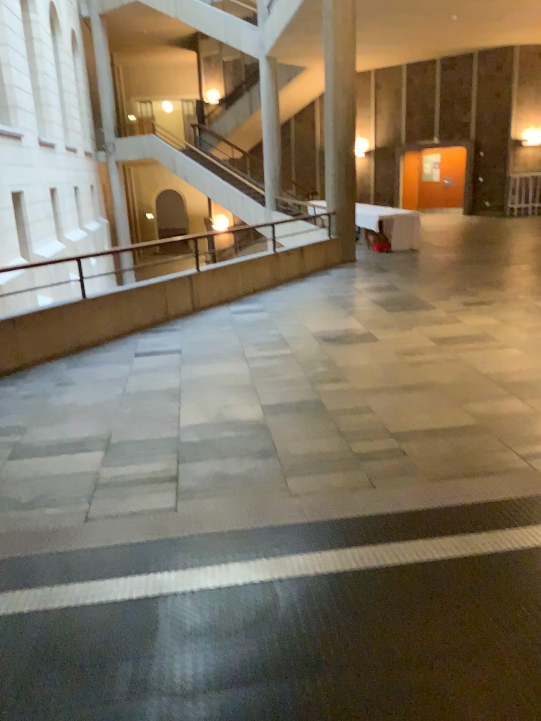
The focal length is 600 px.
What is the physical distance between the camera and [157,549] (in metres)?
2.71

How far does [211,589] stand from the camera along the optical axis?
2.40 meters

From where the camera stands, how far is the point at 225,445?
12.3 ft

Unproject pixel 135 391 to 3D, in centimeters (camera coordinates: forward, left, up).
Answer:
(472, 106, -31)

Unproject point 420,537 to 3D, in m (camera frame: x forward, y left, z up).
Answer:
(2.66, -0.67, -0.82)

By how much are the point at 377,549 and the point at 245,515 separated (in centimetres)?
69

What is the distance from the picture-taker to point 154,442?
3842mm

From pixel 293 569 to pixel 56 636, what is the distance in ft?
3.08

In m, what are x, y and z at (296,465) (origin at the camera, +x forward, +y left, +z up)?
(3.46, -0.15, -0.65)

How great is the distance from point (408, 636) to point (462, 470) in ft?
4.56

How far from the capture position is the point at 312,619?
219cm

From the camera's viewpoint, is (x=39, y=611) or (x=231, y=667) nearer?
(x=231, y=667)

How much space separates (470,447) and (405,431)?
43 centimetres

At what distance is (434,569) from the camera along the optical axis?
244 cm

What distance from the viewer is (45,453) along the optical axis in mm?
3752

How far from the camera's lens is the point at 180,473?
3424mm

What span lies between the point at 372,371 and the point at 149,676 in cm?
329

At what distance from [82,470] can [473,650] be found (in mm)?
2365

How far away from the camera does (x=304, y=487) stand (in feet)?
10.5
